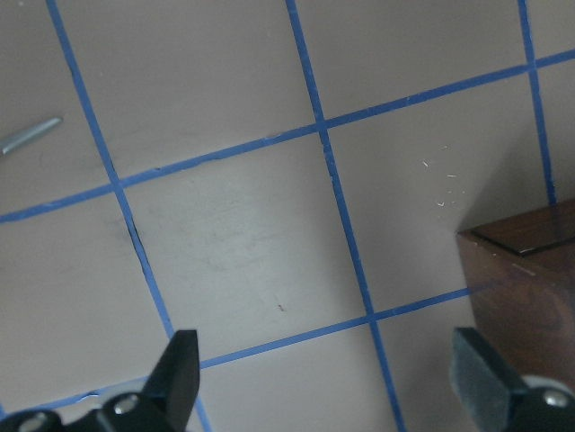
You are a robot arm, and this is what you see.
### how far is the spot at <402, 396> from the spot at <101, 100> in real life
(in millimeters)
About 500 millimeters.

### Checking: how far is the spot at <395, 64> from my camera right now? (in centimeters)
About 45.7 centimeters.

